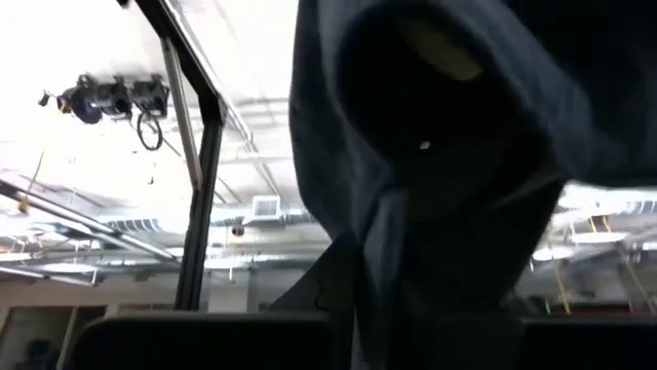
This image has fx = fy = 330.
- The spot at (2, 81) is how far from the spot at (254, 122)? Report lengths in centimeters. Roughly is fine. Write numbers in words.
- One hundred eighty-two centimetres.
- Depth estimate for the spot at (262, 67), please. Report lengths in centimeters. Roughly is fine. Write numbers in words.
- Two hundred forty-four centimetres.
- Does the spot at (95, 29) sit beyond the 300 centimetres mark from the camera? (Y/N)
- N.
